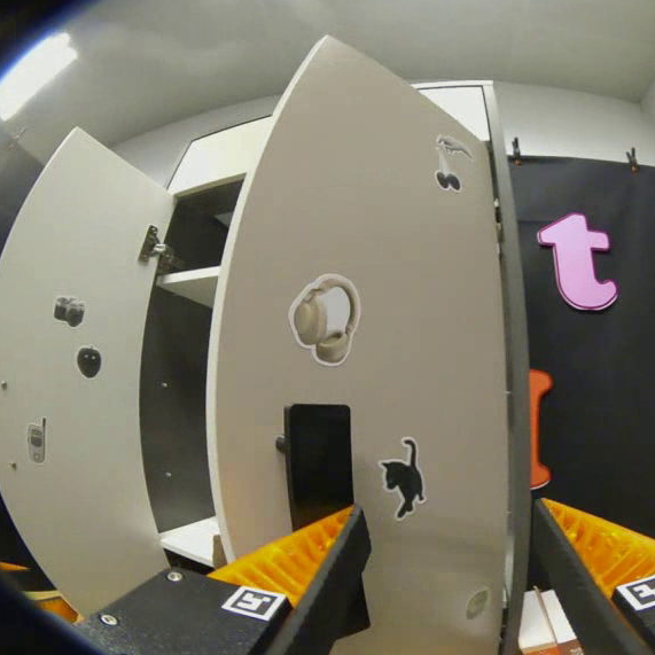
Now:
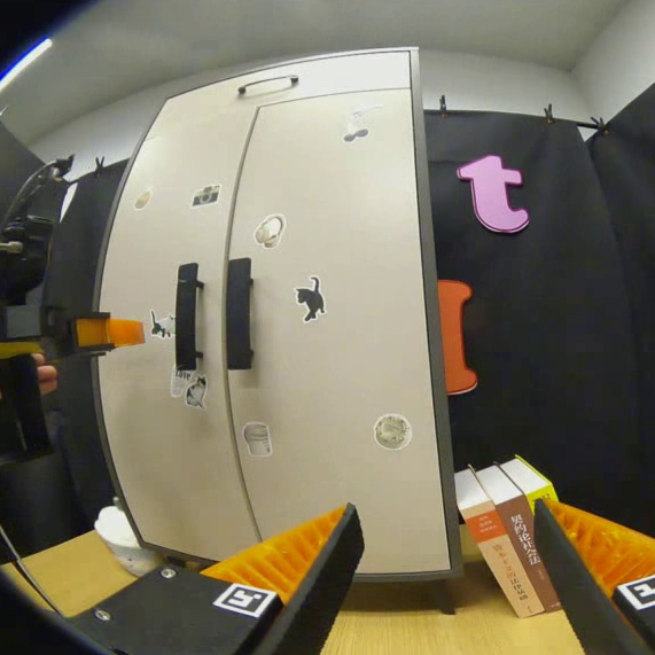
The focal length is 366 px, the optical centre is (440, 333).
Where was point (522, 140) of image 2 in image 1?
[606, 193]
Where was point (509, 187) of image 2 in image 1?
[596, 254]
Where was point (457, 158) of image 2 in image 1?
[538, 218]
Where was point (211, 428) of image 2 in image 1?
hidden
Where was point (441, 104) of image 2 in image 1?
[514, 149]
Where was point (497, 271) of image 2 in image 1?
[580, 355]
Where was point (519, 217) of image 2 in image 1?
[606, 291]
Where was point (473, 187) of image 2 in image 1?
[556, 254]
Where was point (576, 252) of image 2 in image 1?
out of view
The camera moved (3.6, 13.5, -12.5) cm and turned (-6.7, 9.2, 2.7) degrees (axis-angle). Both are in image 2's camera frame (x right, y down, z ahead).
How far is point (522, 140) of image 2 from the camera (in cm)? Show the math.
Same point in image 1: (606, 193)
Lens distortion: too large to triangulate
Estimated depth: about 102.2 cm
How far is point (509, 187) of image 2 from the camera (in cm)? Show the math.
Same point in image 1: (596, 254)
Lens distortion: too large to triangulate
Estimated depth: about 97.3 cm
